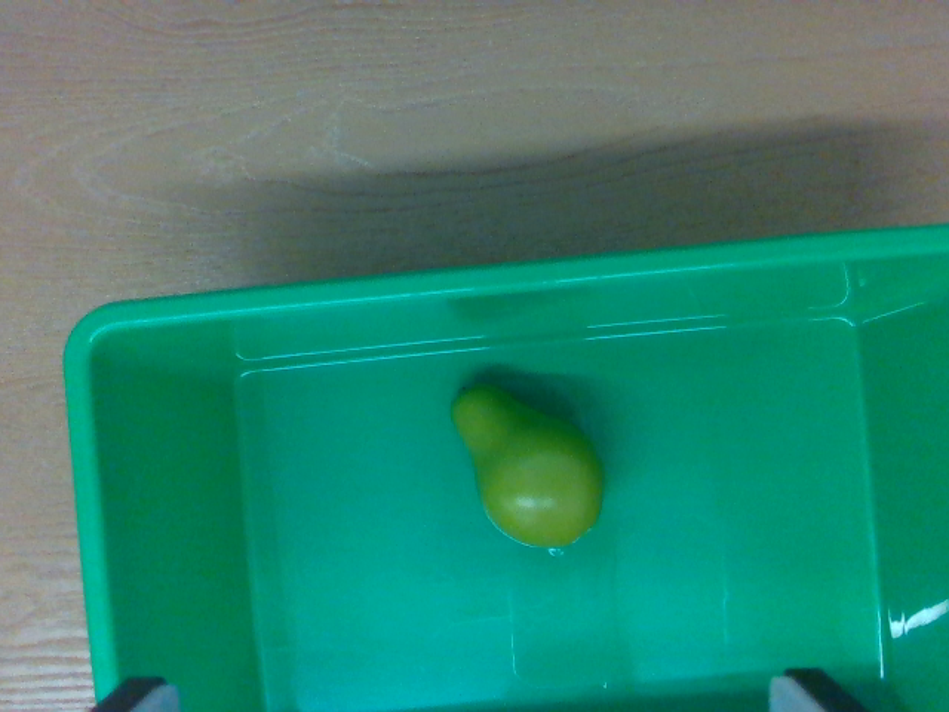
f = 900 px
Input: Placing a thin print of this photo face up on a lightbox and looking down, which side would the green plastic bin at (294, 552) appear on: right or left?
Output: left
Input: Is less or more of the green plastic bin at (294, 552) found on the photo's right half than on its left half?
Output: less
